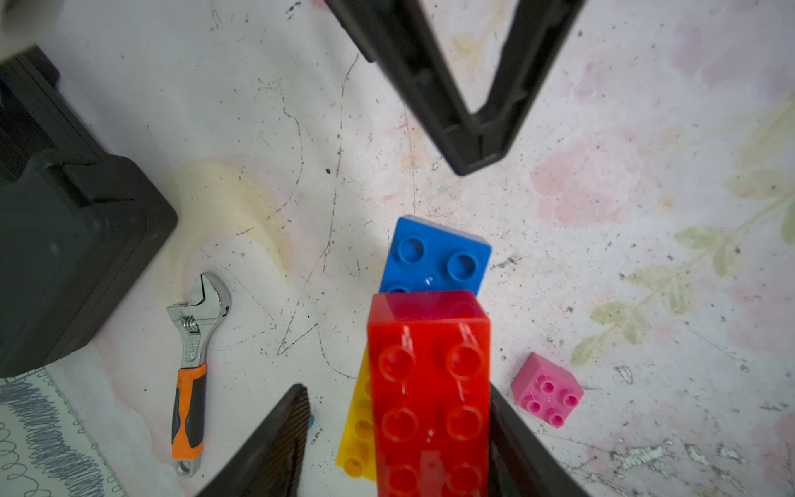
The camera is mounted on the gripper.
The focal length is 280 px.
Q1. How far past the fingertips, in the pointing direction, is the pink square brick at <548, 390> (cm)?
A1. Looks like 6.0 cm.

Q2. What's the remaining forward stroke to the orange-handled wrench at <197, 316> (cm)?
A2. 12.4 cm more.

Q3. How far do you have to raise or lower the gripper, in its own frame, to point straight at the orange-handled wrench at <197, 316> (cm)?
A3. The up/down move of the end effector in its own frame that lines it up with the orange-handled wrench at <197, 316> is 7.3 cm down.

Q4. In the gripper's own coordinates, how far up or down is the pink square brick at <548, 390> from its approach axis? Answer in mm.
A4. The gripper's vertical error to the pink square brick at <548, 390>, expressed in its own frame, is 77 mm down.

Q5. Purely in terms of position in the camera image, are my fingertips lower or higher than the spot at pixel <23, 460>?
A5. In the camera image, the fingertips appear higher than the spot at pixel <23, 460>.

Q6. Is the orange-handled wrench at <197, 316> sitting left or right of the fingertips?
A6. Left, judging by the image.

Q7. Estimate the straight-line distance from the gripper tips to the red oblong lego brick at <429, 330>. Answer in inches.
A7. Looks like 1.6 in.

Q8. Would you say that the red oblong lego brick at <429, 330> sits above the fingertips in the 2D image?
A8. Yes.

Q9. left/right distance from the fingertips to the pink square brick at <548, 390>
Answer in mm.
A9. 103 mm to the right to line up with the pink square brick at <548, 390>.

